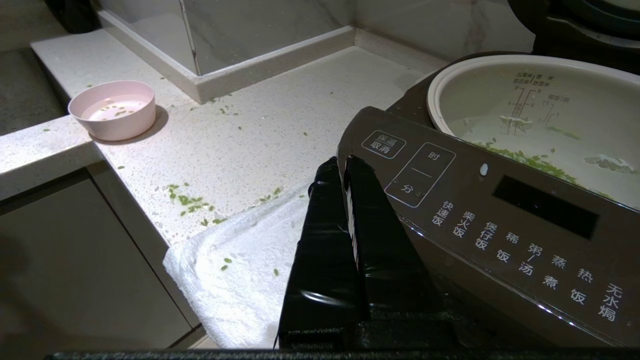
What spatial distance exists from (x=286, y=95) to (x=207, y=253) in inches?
13.94

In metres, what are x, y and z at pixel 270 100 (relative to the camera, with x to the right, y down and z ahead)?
(-0.095, -0.154, 0.594)

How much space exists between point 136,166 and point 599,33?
22.51 inches

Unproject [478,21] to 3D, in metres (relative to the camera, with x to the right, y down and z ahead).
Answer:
(0.279, -0.293, 0.577)

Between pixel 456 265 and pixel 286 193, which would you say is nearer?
pixel 456 265

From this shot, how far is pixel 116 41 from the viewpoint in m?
0.76

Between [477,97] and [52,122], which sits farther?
[52,122]

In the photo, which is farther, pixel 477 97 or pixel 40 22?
pixel 40 22

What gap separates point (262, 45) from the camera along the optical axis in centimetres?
62.3

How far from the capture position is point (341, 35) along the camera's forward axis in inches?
29.26

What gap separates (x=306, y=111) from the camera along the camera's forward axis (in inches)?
22.54

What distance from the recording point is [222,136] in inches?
20.29

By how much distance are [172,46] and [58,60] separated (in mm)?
306

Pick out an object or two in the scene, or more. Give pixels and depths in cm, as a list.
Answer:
- pot [539,109]: 37.1 cm
- white cloth [244,270]: 34.0 cm

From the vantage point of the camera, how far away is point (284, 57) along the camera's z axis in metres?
0.66

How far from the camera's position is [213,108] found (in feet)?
1.87

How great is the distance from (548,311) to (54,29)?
1088 mm

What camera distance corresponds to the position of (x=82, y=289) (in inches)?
25.51
